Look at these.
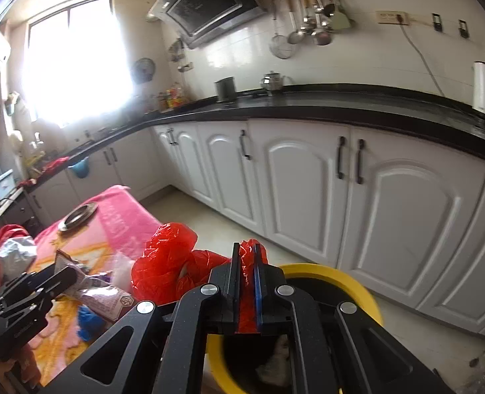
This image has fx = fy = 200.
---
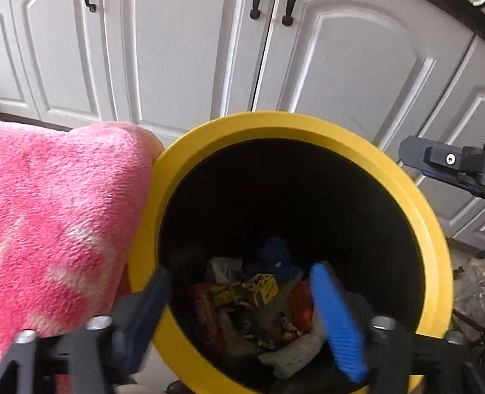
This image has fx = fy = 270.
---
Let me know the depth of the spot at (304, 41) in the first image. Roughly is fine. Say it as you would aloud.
Eighty-five centimetres

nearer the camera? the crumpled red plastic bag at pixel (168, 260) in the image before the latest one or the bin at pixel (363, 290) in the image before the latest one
The crumpled red plastic bag

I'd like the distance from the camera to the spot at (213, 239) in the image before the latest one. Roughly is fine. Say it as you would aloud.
One hundred twenty-four centimetres

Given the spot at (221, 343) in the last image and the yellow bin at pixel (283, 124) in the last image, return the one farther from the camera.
The spot at (221, 343) in the last image

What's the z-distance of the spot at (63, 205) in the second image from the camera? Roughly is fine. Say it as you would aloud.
Eleven centimetres

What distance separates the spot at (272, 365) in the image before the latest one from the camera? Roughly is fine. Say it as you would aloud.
Thirty-four centimetres

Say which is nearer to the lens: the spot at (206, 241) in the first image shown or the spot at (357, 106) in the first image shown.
The spot at (357, 106) in the first image shown

